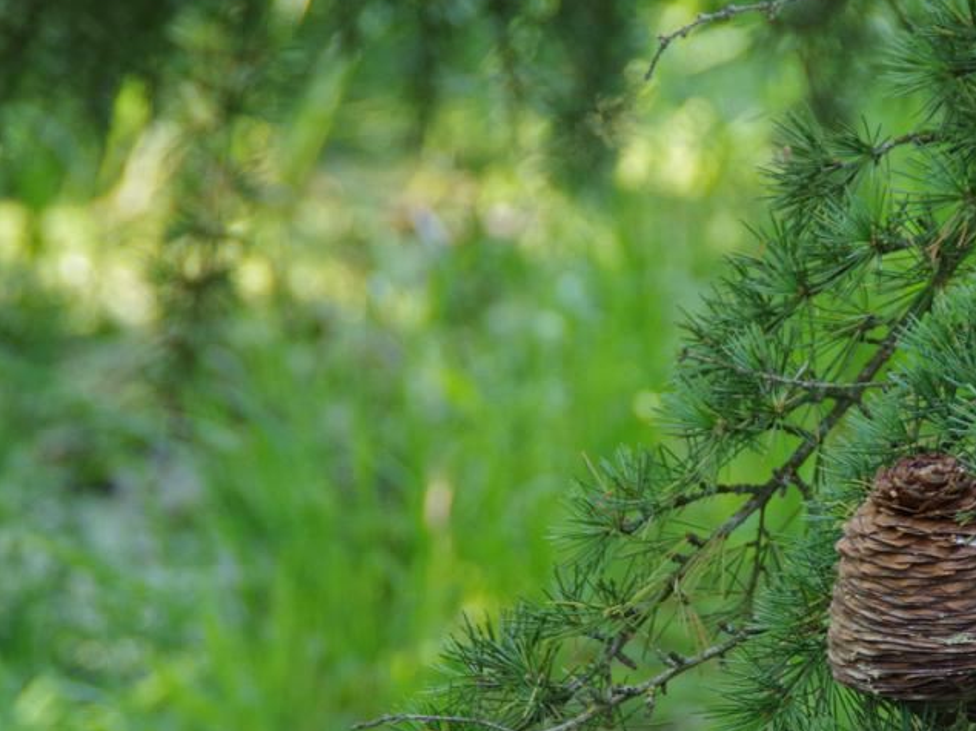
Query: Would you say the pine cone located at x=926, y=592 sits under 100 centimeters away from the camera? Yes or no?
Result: yes
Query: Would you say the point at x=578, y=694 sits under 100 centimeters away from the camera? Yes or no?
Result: yes
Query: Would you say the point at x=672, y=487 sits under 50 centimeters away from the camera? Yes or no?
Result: no
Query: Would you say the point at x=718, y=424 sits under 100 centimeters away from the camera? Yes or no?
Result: yes
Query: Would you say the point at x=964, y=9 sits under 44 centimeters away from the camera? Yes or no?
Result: no
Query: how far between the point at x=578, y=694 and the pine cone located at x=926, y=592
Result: about 137 millimeters
